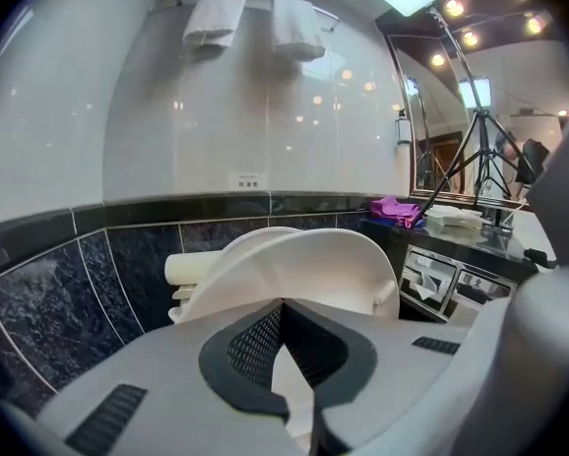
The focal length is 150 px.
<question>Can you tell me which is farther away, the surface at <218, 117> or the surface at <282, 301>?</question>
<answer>The surface at <218, 117>.</answer>
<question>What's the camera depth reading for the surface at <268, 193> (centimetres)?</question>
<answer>Approximately 38.4 cm.</answer>
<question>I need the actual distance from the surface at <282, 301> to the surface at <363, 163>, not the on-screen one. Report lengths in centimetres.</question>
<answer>Approximately 55.2 cm.</answer>
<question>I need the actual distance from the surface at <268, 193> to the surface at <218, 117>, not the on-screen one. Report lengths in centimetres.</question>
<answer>Approximately 23.7 cm.</answer>
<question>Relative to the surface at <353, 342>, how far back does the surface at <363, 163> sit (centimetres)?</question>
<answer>Approximately 42.2 cm.</answer>
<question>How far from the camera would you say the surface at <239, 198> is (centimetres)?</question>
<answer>Approximately 36.2 cm.</answer>
